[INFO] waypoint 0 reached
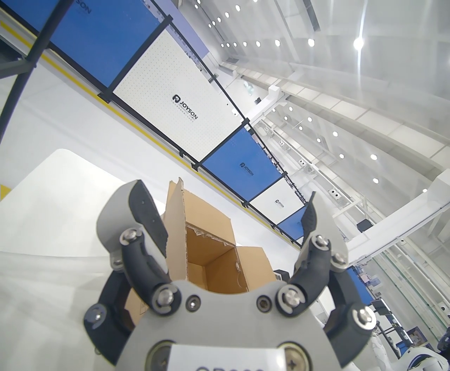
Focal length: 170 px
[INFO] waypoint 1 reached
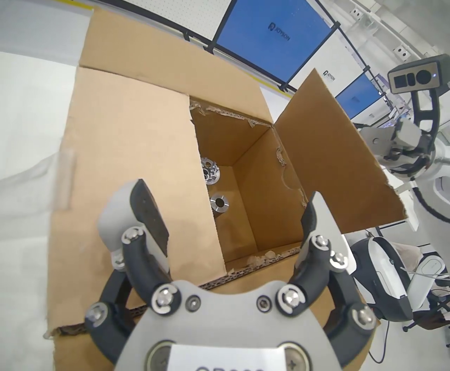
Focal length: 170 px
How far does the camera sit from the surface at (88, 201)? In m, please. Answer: 0.12 m
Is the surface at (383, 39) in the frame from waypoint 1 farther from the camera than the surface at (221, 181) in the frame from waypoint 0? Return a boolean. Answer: true
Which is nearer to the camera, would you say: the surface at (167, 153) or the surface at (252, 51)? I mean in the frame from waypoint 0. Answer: the surface at (167, 153)
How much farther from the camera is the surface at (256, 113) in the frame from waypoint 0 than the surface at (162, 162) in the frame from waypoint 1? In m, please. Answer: 7.28 m
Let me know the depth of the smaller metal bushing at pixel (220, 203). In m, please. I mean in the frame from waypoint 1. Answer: 0.34 m
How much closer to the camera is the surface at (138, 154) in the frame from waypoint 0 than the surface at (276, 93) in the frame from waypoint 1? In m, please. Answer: 0.85 m
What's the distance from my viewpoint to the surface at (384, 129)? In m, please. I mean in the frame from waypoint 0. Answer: 5.29 m
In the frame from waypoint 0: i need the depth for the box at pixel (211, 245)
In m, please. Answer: 0.56 m
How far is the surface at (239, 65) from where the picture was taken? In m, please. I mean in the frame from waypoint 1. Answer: 2.30 m
